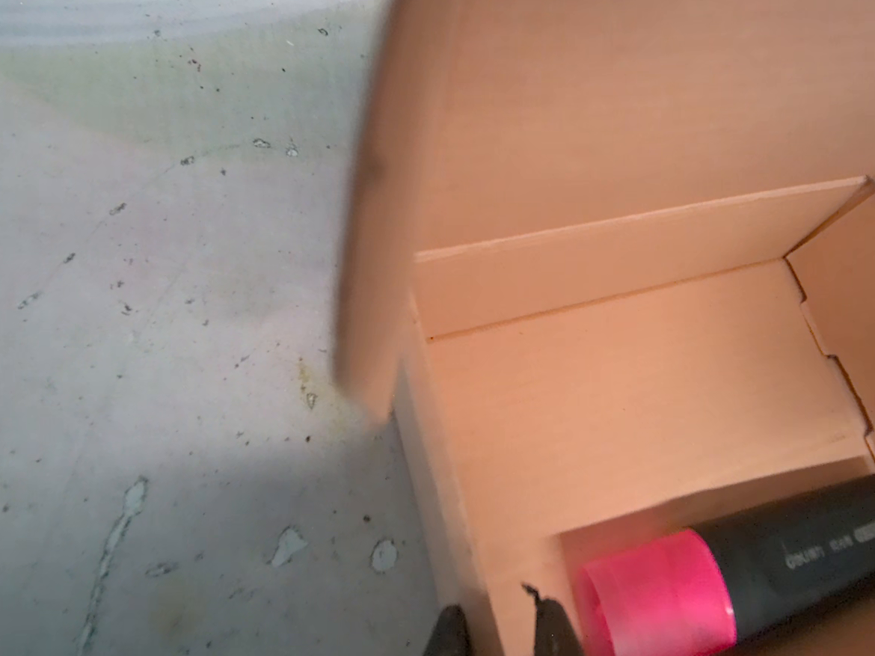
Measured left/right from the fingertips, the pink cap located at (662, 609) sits 4 cm right.
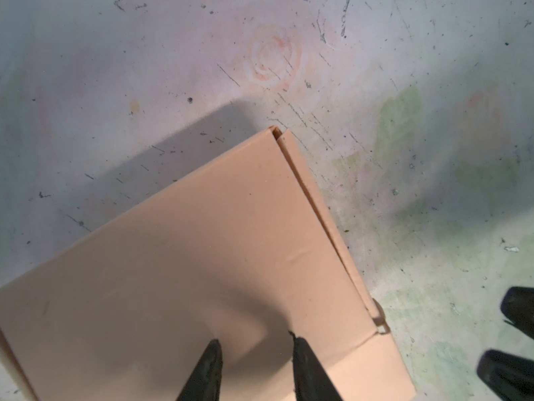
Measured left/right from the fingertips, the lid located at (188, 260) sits 3 cm left.
